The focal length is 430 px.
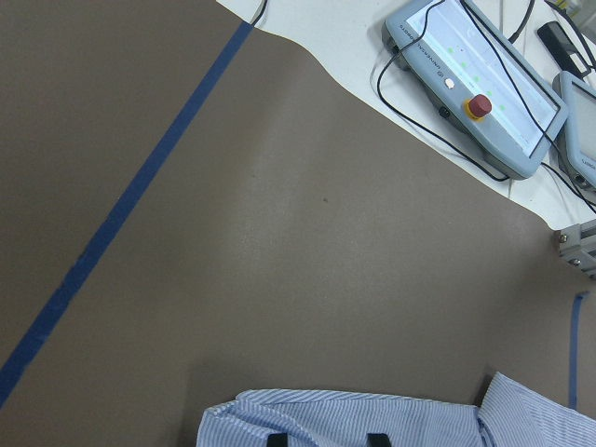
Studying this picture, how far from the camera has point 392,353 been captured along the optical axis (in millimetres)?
315

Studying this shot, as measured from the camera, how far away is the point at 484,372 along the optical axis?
347mm

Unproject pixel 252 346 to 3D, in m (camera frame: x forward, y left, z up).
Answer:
(0.271, 0.029, -0.076)

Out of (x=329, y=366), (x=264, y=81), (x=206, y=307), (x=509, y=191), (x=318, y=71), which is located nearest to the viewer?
(x=206, y=307)

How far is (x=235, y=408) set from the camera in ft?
0.801

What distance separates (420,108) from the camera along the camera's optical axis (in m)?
0.596

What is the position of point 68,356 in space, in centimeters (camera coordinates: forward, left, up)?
(22.7, 12.1, -6.8)

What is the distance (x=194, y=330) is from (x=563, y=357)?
33.6 cm

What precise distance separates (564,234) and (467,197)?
117 mm

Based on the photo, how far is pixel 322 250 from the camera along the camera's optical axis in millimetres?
319

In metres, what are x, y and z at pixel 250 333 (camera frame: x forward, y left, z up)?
(0.274, 0.031, -0.068)

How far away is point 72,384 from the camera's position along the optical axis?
0.732 feet

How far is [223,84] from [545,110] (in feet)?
1.857

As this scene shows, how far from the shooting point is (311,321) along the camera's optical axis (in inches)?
11.62

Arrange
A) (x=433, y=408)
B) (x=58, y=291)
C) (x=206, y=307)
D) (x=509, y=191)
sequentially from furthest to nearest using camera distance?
(x=509, y=191) > (x=433, y=408) > (x=206, y=307) > (x=58, y=291)

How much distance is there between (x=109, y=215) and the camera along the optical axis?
0.262m

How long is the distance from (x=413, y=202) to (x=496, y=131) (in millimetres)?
302

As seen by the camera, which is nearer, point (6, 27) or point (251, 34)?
point (6, 27)

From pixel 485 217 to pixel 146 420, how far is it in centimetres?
33.5

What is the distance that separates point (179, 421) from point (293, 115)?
236 mm

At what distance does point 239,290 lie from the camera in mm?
281

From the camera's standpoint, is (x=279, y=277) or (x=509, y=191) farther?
(x=509, y=191)

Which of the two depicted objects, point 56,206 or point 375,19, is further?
point 375,19
